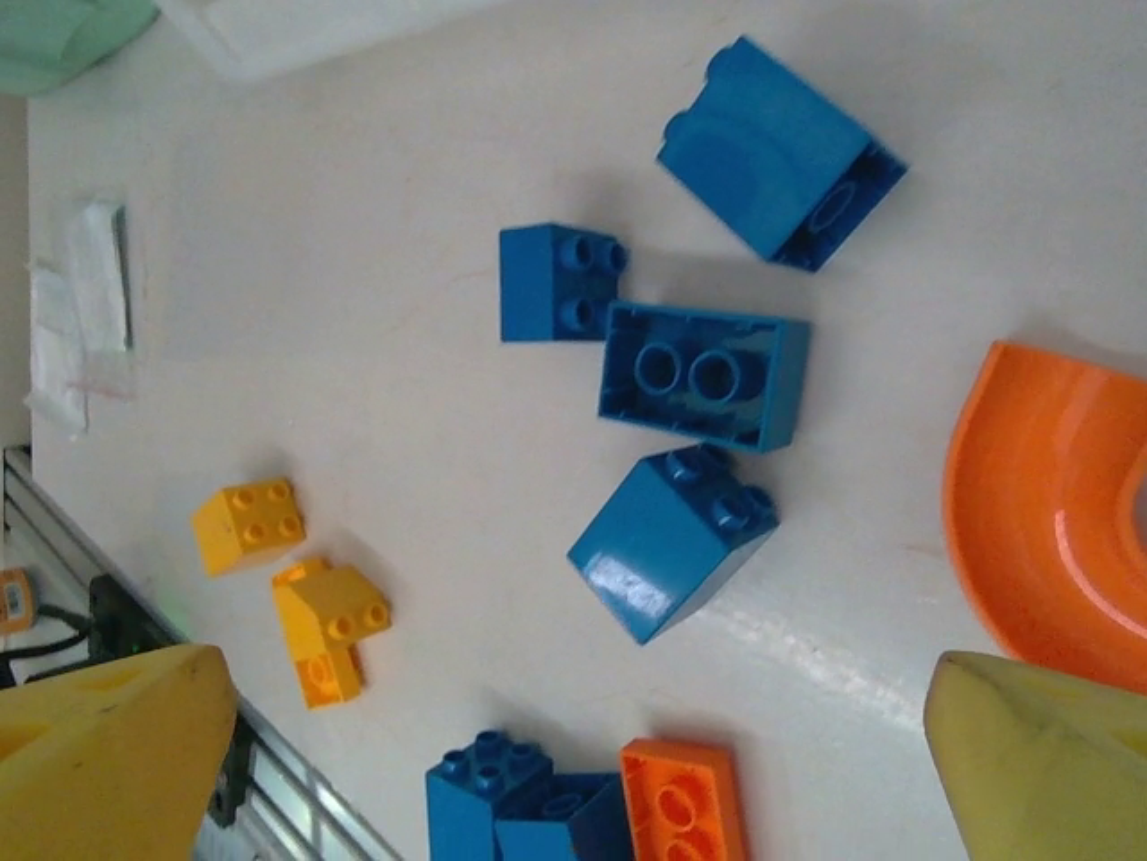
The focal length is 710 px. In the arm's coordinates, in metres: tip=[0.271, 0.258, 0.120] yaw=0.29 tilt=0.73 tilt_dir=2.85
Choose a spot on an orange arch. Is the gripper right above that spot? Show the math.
Orange arch: at (1045, 470)
Spot straight below the gripper: (829, 532)
Error right in the picture ≈ 0.045 m
Error up in the picture ≈ 0.022 m
Picture right, in the arm's axes = (cos(yaw), sin(yaw)) = (cos(0.29), sin(0.29)) = (0.958, 0.286)
Picture up, in the arm's axes = (-sin(yaw), cos(yaw)) = (-0.286, 0.958)
Move = error right × picture right + error up × picture up = 0.045 × (0.958, 0.286) + 0.022 × (-0.286, 0.958) = (0.037, 0.034) m
Target = tip + move = (0.271, 0.258) + (0.037, 0.034) = (0.308, 0.292) m
Length of the move = √(0.037² + 0.034²) = 0.050 m
Lined up (within 0.02 m)? 0.050 ≥ 0.02, so no
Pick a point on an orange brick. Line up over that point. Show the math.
Orange brick: at (683, 806)
Spot straight below the gripper: (829, 532)
Error right in the picture ≈ -0.036 m
Error up in the picture ≈ -0.086 m
Picture right, in the arm's axes = (cos(yaw), sin(yaw)) = (cos(0.29), sin(0.29)) = (0.958, 0.286)
Picture up, in the arm's axes = (-sin(yaw), cos(yaw)) = (-0.286, 0.958)
Move = error right × picture right + error up × picture up = -0.036 × (0.958, 0.286) + (-0.086) × (-0.286, 0.958) = (-0.010, -0.093) m
Target = tip + move = (0.271, 0.258) + (-0.010, -0.093) = (0.261, 0.165) m
Length of the move = √((-0.010)² + (-0.093)²) = 0.094 m
Lined up before moving (within 0.02 m)? 0.094 ≥ 0.02, so no
